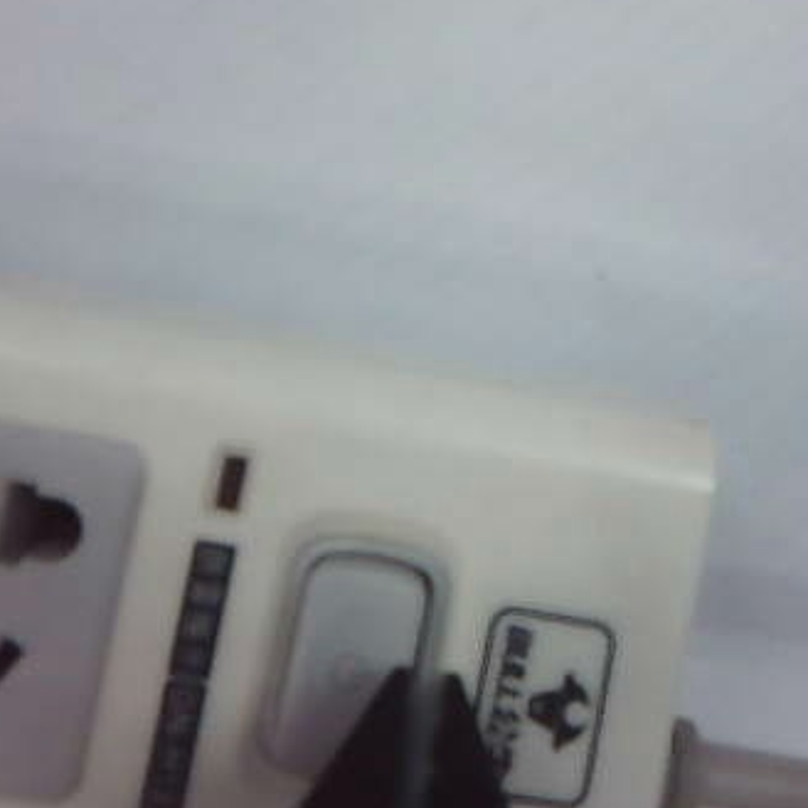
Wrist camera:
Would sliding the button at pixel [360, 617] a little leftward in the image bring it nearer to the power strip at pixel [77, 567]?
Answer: yes
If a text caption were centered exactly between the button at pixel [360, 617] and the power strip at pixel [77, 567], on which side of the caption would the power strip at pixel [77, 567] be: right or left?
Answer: left
